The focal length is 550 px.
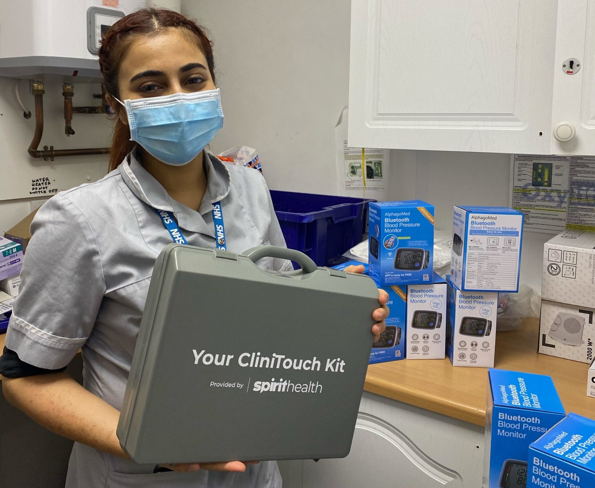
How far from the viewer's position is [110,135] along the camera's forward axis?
2289mm

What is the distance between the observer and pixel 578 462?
1.56 feet

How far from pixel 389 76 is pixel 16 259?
1.25 metres

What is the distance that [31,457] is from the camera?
79.7 inches

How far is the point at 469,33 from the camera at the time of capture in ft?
4.53

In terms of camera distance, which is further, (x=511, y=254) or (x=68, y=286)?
(x=511, y=254)

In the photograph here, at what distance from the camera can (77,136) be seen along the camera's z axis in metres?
2.20

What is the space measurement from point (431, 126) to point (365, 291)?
0.84 metres

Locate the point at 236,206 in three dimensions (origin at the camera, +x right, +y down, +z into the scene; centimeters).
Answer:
(-12, -8, 109)

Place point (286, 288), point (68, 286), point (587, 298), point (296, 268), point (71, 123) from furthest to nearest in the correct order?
point (71, 123) → point (296, 268) → point (587, 298) → point (68, 286) → point (286, 288)

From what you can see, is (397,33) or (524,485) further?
(397,33)

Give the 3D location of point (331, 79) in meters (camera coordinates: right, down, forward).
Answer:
(0.13, -0.61, 2.04)

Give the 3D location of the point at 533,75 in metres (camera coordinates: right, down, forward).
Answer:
(0.57, -0.40, 1.31)

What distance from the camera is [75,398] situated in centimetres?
88

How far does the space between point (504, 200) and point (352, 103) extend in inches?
23.3

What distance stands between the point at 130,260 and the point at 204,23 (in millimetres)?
1798

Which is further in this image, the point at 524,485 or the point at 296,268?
the point at 296,268

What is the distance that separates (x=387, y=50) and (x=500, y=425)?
1184 mm

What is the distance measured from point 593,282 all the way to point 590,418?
1.19ft

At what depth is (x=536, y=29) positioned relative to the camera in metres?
1.29

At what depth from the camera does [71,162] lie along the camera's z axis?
2205 millimetres

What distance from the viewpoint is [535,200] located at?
1688 millimetres

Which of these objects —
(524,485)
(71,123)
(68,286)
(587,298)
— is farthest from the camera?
(71,123)
